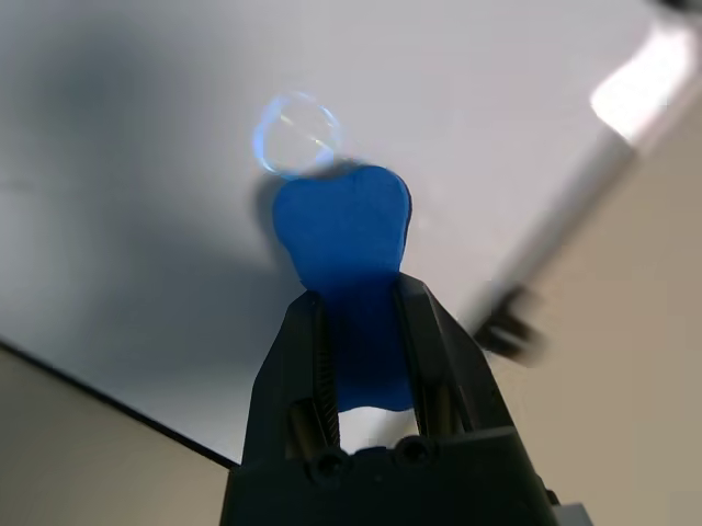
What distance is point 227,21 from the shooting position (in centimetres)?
12.9

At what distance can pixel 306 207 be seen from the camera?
125 mm

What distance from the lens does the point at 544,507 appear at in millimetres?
60

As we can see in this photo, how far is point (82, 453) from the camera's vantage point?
0.515 ft

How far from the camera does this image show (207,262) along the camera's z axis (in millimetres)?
149

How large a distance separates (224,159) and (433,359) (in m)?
0.093

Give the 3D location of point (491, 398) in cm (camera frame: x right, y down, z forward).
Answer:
(2.9, 2.6, 8.4)

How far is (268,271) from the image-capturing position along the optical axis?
0.505ft

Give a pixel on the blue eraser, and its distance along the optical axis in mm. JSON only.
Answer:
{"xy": [339, 236], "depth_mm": 126}

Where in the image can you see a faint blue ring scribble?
(296,133)

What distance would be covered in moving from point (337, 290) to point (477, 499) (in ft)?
0.238

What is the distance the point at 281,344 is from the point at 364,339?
0.033 metres

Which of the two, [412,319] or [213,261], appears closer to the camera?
[412,319]

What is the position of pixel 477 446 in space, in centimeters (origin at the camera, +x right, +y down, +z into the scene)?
(2.1, 3.0, 6.9)

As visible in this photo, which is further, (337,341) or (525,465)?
(337,341)

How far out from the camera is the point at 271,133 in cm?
14.0

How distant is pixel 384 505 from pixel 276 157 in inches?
4.35

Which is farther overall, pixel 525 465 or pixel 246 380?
pixel 246 380

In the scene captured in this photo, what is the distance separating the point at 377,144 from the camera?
0.479 feet
